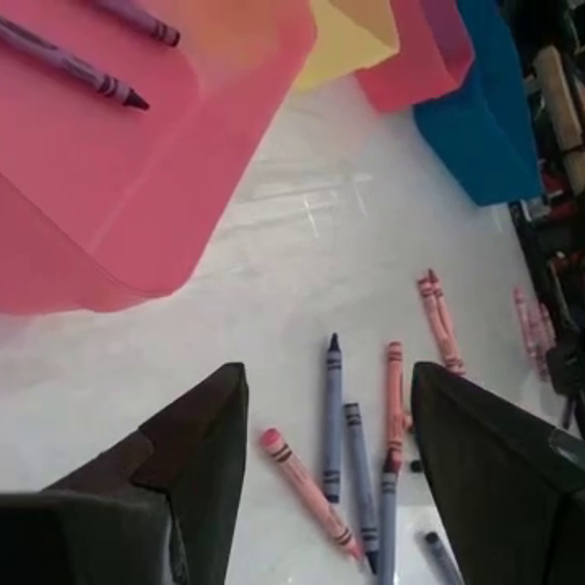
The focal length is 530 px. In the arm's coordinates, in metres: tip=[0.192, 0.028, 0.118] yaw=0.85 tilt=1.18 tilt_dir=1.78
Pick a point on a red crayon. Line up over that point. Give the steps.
Red crayon: pixel (273, 446)
Going straight down, the gripper lands at: (32, 450)
Gap right in the picture ≈ 0.110 m
Gap up in the picture ≈ 0.019 m
Picture right, in the arm's axes = (cos(yaw), sin(yaw)) = (cos(0.85), sin(0.85)) = (0.660, 0.751)
Picture up, in the arm's axes = (-sin(yaw), cos(yaw)) = (-0.751, 0.660)
Move = gap right × picture right + gap up × picture up = 0.110 × (0.660, 0.751) + 0.019 × (-0.751, 0.660) = (0.058, 0.095) m
Goal = tip + move = (0.192, 0.028) + (0.058, 0.095) = (0.250, 0.123) m
Distance to move = √(0.058² + 0.095²) = 0.111 m
Lined up before moving (within 0.02 m)? 0.111 ≥ 0.02, so no
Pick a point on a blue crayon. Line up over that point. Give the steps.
Blue crayon: pixel (353, 420)
Going straight down, the gripper lands at: (32, 450)
Gap right in the picture ≈ 0.175 m
Gap up in the picture ≈ 0.045 m
Picture right, in the arm's axes = (cos(yaw), sin(yaw)) = (cos(0.85), sin(0.85)) = (0.660, 0.751)
Picture up, in the arm's axes = (-sin(yaw), cos(yaw)) = (-0.751, 0.660)
Move = gap right × picture right + gap up × picture up = 0.175 × (0.660, 0.751) + 0.045 × (-0.751, 0.660) = (0.082, 0.161) m
Goal = tip + move = (0.192, 0.028) + (0.082, 0.161) = (0.274, 0.189) m
Distance to move = √(0.082² + 0.161²) = 0.181 m
Lined up before moving (within 0.02 m)? 0.181 ≥ 0.02, so no
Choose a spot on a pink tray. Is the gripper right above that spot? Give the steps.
Pink tray: pixel (51, 192)
Going straight down, the gripper lands at: (32, 450)
Gap right in the picture ≈ -0.017 m, after correcting for the viewing angle (in raw pixels, the point is right of the landing spot)
Gap up in the picture ≈ 0.088 m
Picture right, in the arm's axes = (cos(yaw), sin(yaw)) = (cos(0.85), sin(0.85)) = (0.660, 0.751)
Picture up, in the arm's axes = (-sin(yaw), cos(yaw)) = (-0.751, 0.660)
Move = gap right × picture right + gap up × picture up = -0.017 × (0.660, 0.751) + 0.088 × (-0.751, 0.660) = (-0.077, 0.045) m
Goal = tip + move = (0.192, 0.028) + (-0.077, 0.045) = (0.115, 0.073) m
Distance to move = √((-0.077)² + 0.045²) = 0.089 m
Lined up (within 0.02 m)? 0.089 ≥ 0.02, so no
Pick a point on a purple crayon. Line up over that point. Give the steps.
Purple crayon: pixel (39, 49)
Going straight down, the gripper lands at: (32, 450)
Gap right in the picture ≈ -0.039 m
Gap up in the picture ≈ 0.136 m
Picture right, in the arm's axes = (cos(yaw), sin(yaw)) = (cos(0.85), sin(0.85)) = (0.660, 0.751)
Picture up, in the arm's axes = (-sin(yaw), cos(yaw)) = (-0.751, 0.660)
Move = gap right × picture right + gap up × picture up = -0.039 × (0.660, 0.751) + 0.136 × (-0.751, 0.660) = (-0.128, 0.060) m
Goal = tip + move = (0.192, 0.028) + (-0.128, 0.060) = (0.064, 0.088) m
Distance to move = √((-0.128)² + 0.060²) = 0.141 m
Lined up before moving (within 0.02 m)? 0.141 ≥ 0.02, so no
